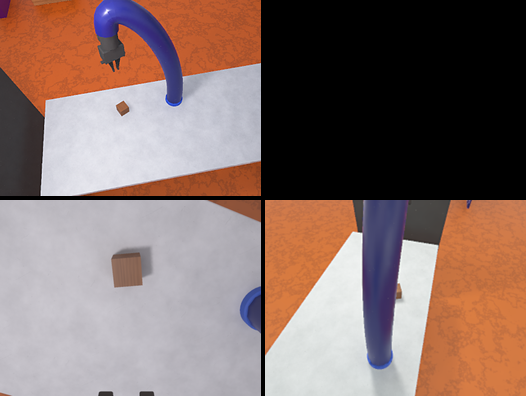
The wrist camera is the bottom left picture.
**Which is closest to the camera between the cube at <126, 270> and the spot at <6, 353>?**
the cube at <126, 270>

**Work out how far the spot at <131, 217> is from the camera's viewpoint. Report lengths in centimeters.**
roughly 40.5 cm

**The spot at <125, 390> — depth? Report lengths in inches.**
roughly 20.8 in

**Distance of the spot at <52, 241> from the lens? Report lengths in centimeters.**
roughly 41.9 cm

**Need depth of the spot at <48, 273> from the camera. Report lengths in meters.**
roughly 0.438 m

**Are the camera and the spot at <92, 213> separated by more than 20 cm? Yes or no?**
yes

